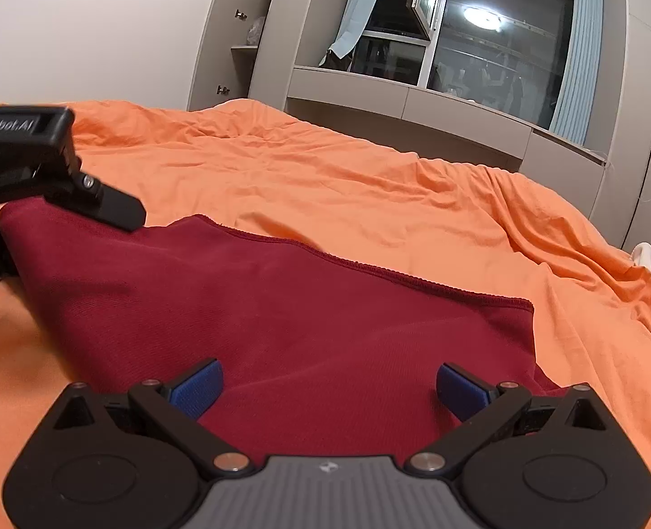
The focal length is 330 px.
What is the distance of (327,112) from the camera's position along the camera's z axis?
184.3cm

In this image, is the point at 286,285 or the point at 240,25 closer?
the point at 286,285

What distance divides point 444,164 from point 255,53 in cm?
176.7

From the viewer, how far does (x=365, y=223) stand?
513mm

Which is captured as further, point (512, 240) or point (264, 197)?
point (512, 240)

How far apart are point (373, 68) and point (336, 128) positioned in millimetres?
802

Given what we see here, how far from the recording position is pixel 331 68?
1.802 meters

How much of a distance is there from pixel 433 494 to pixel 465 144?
6.038 ft

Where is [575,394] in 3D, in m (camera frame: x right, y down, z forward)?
(0.070, 0.036, 0.069)

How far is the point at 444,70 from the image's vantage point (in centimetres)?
208.8

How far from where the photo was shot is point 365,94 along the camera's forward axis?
1.622 meters

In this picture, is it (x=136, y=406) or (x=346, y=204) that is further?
(x=346, y=204)

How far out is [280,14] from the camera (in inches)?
63.07

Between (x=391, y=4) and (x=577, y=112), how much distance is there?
1.509m

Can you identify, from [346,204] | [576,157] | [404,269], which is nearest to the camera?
[404,269]

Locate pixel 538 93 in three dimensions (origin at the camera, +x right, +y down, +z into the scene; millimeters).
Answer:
(1583, -1312, 1888)

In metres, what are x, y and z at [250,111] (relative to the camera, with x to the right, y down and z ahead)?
(-0.292, -0.603, 1.188)

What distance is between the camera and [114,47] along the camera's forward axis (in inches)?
44.76

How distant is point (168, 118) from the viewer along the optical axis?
2.821 ft

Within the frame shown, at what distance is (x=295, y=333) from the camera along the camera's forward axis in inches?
8.35

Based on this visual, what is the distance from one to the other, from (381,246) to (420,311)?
0.189 m

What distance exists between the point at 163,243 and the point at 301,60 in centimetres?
188.9

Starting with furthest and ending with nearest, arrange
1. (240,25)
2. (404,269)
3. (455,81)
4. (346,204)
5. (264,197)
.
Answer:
(455,81) → (240,25) → (346,204) → (264,197) → (404,269)
